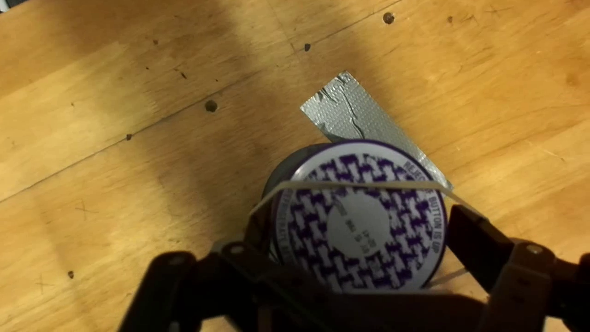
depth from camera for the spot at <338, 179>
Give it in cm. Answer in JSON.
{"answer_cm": 12.5}
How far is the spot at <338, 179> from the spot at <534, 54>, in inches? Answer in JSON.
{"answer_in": 9.3}
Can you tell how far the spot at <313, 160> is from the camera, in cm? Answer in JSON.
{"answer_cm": 12.6}
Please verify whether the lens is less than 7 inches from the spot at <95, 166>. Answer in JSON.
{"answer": false}
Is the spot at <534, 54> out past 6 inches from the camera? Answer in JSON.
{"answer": true}
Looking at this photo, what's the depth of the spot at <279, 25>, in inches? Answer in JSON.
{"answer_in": 10.5}
